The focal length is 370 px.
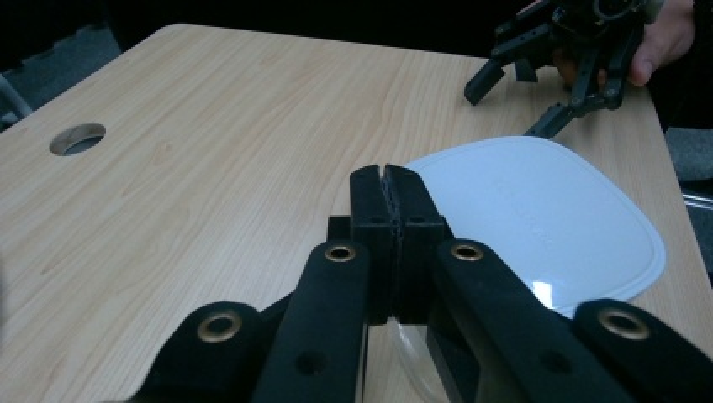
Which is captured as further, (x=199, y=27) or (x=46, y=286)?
(x=199, y=27)

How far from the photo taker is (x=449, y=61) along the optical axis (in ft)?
1.351

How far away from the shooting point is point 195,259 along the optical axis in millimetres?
251

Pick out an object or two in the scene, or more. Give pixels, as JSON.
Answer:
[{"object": "white lid", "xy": [540, 209]}]

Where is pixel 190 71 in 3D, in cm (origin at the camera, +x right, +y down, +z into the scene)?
(-19.1, -15.0, 41.7)

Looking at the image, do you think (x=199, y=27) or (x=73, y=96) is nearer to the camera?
(x=73, y=96)

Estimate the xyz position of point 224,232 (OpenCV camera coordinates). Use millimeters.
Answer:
(-96, 22, 265)

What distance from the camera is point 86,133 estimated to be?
1.149 ft

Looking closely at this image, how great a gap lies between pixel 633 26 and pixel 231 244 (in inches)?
13.26

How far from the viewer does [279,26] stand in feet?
2.284

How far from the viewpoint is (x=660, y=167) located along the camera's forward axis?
11.66 inches

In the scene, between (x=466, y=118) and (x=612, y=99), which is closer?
(x=612, y=99)

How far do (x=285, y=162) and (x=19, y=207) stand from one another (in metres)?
0.213

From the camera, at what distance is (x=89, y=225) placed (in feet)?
0.901

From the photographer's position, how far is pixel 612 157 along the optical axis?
0.306 meters

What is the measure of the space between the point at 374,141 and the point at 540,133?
5.32 inches

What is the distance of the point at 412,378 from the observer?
0.642ft

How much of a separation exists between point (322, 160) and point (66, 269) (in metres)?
0.200
